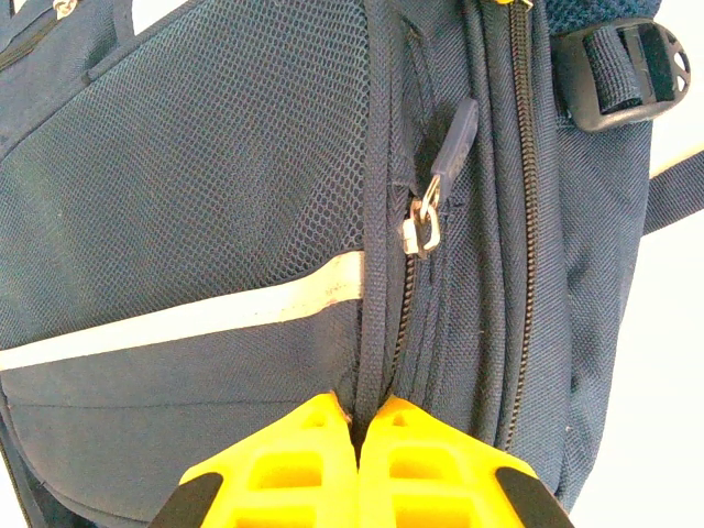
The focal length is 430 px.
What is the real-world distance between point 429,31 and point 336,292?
7.6 cm

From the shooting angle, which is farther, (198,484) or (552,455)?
(552,455)

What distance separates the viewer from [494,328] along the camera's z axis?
0.113 metres

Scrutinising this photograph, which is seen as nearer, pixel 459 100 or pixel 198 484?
pixel 198 484

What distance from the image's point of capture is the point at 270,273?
0.119m

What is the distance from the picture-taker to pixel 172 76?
0.441ft

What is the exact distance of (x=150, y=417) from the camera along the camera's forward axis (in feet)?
0.518

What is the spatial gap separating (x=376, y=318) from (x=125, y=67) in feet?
0.397

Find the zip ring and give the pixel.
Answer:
(422,226)

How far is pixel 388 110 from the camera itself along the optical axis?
0.103 meters

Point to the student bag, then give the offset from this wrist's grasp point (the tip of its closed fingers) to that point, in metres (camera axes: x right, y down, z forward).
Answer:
[220,143], offset (-0.041, -0.071, 0.036)

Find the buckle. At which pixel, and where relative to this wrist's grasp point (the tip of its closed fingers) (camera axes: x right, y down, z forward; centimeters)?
(616, 110), offset (7.7, -8.0, 3.4)

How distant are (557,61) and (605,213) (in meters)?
0.050

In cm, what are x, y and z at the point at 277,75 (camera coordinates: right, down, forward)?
(-2.1, -5.2, 12.0)

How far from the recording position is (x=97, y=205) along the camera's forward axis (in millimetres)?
153

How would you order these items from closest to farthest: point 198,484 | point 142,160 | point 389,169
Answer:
point 198,484 → point 389,169 → point 142,160

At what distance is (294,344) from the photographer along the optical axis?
0.383 ft

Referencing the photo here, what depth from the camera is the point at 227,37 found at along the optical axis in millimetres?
126

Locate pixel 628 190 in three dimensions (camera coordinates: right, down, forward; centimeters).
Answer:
(9.0, -2.4, 14.0)

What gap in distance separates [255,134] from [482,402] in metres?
0.097
